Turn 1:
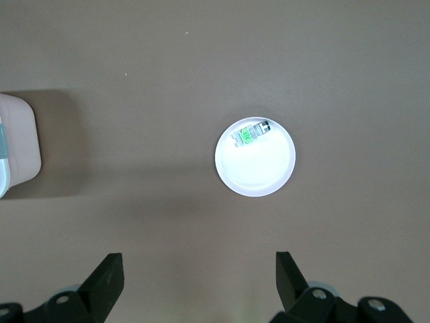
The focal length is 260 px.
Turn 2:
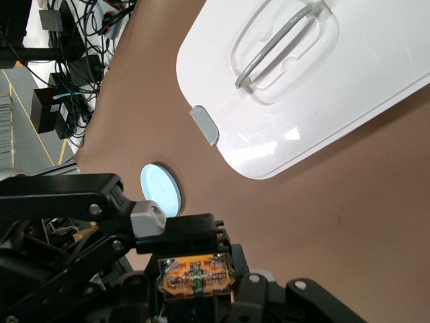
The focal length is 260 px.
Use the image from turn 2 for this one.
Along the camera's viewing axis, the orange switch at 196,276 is 0.115 meters out.
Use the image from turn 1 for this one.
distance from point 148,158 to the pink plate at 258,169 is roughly 0.264 meters
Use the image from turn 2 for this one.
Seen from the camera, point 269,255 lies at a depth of 0.618 meters.
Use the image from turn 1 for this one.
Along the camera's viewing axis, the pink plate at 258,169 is 0.617 meters out.
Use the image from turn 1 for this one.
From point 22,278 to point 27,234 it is 0.123 meters.
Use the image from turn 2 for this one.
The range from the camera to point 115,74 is 0.815 meters.
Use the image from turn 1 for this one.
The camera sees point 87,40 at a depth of 0.590 meters.
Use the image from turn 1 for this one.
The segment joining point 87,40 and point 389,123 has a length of 0.720 meters.
